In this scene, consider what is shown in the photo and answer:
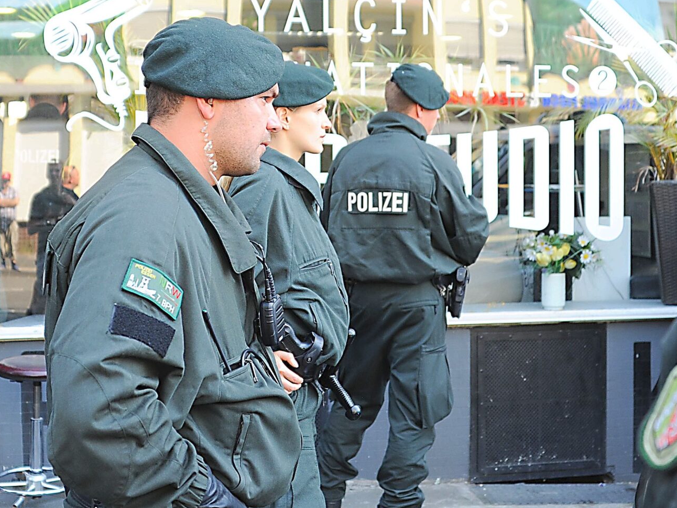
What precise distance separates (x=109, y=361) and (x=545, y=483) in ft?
16.1

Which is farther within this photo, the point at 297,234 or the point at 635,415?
the point at 635,415

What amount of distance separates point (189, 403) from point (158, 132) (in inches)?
24.8

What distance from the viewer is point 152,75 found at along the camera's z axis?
2.52 m

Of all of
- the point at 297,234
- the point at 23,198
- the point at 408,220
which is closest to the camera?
the point at 297,234

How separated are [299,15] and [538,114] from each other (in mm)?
1516

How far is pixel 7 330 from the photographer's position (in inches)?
235

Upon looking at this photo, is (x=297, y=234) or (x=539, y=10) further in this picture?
(x=539, y=10)

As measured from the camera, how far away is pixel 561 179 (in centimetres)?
657

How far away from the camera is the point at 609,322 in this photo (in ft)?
21.3

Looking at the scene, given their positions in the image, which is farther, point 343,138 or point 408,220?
point 343,138

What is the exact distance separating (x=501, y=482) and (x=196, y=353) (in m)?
4.44

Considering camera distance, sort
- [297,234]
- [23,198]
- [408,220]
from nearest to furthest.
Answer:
[297,234]
[408,220]
[23,198]

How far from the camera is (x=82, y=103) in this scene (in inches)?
240

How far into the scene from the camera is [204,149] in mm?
2524

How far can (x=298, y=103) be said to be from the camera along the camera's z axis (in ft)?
13.6

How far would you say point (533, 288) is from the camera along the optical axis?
656 cm

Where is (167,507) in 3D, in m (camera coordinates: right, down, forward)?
(-0.32, 0.48, 2.13)

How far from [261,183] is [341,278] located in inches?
19.2

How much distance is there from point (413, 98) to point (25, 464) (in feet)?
9.37

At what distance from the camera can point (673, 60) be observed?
260 inches

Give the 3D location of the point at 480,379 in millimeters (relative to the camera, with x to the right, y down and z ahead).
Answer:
(807, 708, 6328)

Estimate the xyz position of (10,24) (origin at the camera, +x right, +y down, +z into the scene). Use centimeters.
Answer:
(-177, -124, 596)
